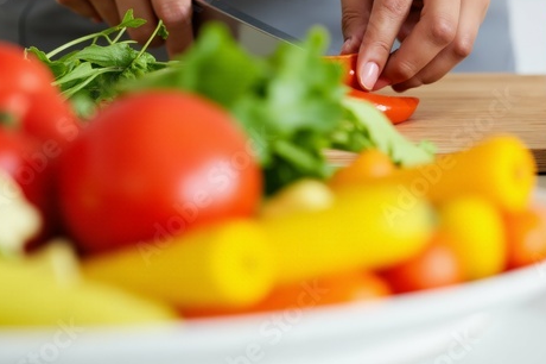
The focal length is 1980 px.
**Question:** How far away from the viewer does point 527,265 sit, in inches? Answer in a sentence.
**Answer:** Point 527,265 appears at a camera distance of 31.8 inches.

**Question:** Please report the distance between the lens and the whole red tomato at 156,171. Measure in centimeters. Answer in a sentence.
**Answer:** The depth of the whole red tomato at 156,171 is 73.7 centimeters.

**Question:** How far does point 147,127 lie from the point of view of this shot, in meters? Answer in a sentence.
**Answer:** The camera is separated from point 147,127 by 0.742 meters.

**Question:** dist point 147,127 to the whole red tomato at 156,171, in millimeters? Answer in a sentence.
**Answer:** The 3D distance between point 147,127 and the whole red tomato at 156,171 comes to 17 millimeters.

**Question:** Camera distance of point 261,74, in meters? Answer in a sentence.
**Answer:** Point 261,74 has a depth from the camera of 0.817 meters.

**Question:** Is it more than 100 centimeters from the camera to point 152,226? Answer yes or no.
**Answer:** No

